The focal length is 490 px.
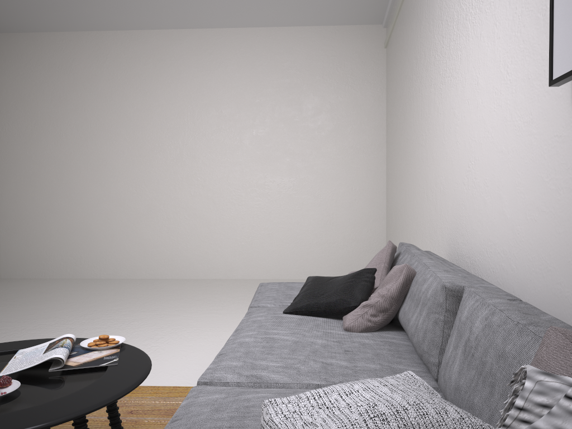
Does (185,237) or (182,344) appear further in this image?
(185,237)

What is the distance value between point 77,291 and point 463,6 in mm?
4919

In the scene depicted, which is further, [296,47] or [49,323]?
[296,47]

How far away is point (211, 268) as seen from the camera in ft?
21.1

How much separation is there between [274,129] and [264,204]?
96cm

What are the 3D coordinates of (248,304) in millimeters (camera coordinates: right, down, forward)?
(-562, 877, 4842)

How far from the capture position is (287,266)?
637cm

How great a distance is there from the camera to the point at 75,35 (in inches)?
252

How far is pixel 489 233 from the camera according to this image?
7.24ft

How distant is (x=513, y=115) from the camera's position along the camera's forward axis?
1.91m

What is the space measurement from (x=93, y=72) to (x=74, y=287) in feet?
9.07

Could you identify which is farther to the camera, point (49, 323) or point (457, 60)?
point (49, 323)

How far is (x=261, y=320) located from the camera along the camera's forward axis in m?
2.33

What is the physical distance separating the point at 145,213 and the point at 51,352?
4.87m

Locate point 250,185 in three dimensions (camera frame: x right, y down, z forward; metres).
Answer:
(-0.71, -0.38, 6.36)

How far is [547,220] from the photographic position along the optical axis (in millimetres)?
1609

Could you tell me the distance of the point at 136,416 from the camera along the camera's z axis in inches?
91.9

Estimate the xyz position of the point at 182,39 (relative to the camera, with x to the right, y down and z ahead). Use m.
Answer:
(-1.58, -2.24, 6.34)

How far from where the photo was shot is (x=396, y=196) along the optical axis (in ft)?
17.4

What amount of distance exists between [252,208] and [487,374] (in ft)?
17.7

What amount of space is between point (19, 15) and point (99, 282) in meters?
3.32

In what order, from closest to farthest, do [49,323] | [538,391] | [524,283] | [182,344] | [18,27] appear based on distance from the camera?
[538,391], [524,283], [182,344], [49,323], [18,27]

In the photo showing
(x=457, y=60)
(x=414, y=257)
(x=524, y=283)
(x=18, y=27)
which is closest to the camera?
(x=524, y=283)
